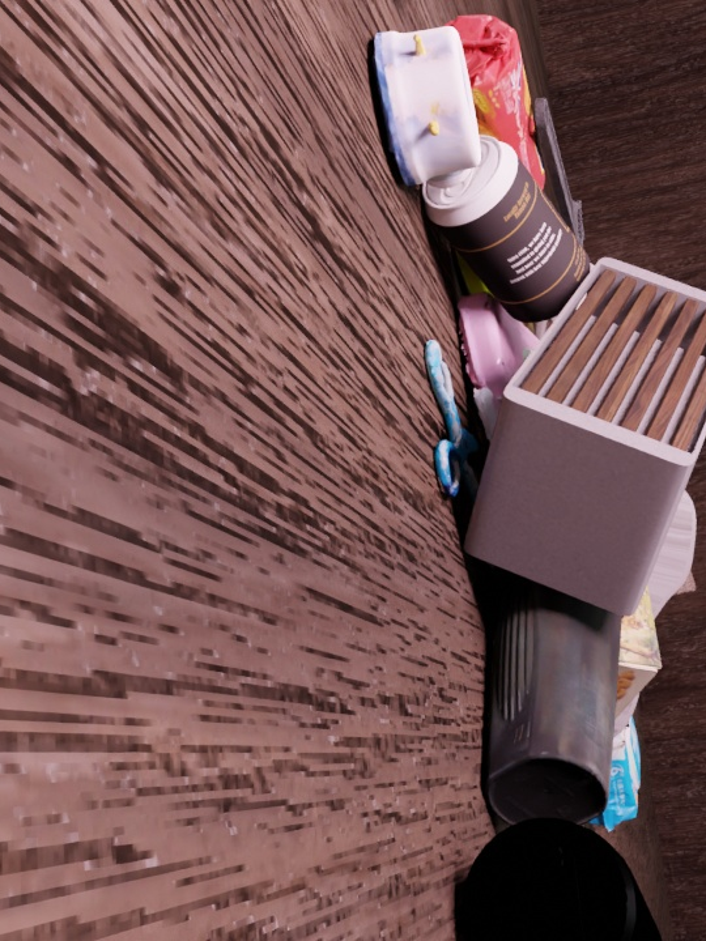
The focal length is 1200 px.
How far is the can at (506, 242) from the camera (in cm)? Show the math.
Edge pixels: (438, 176), (554, 316)
Real size across the view ≈ 12.5 cm
Size in the image = √((554 - 438)² + (316 - 176)²) = 182 px
Distance = focal length · real size / size in the image = 1200 · 12.5 / 182 = 82.4 cm
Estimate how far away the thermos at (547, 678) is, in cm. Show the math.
Edge pixels: (511, 574), (516, 824)
Real size across the view ≈ 15.9 cm
Size in the image = √((516 - 511)² + (824 - 574)²) = 250 px
Distance = focal length · real size / size in the image = 1200 · 15.9 / 250 = 76.3 cm
